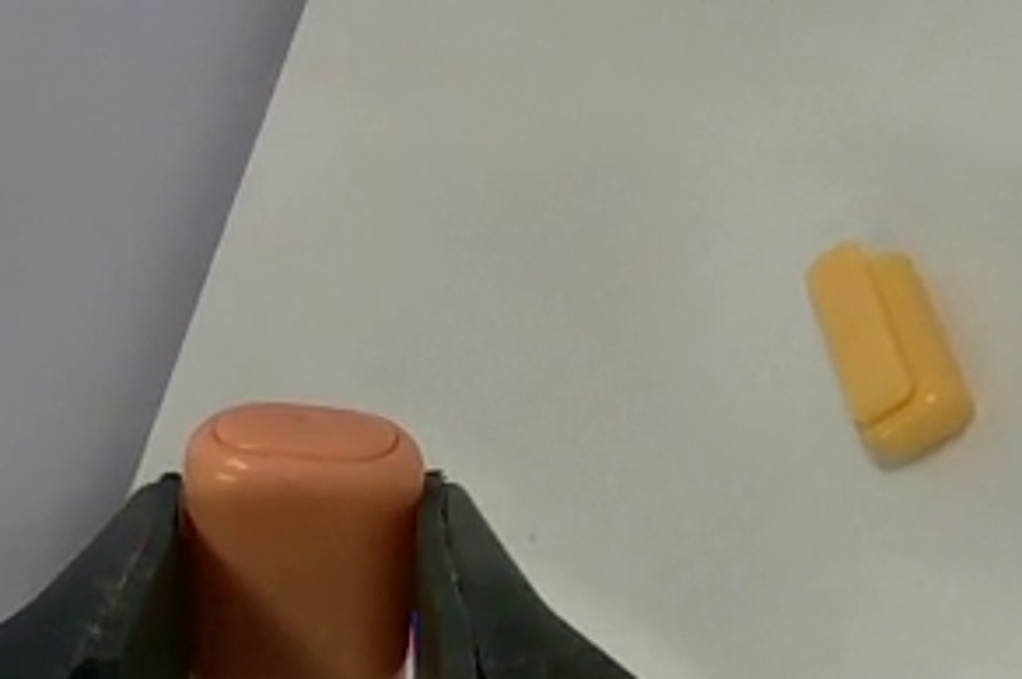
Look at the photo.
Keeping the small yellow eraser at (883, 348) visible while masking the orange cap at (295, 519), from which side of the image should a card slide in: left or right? left
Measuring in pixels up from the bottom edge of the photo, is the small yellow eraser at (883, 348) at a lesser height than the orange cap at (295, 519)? no
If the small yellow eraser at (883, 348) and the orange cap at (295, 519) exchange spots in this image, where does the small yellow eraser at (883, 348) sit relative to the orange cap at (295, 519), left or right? left
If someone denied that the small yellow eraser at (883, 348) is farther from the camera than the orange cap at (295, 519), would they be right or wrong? wrong
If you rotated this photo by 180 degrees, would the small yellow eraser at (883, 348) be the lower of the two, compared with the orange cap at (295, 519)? yes
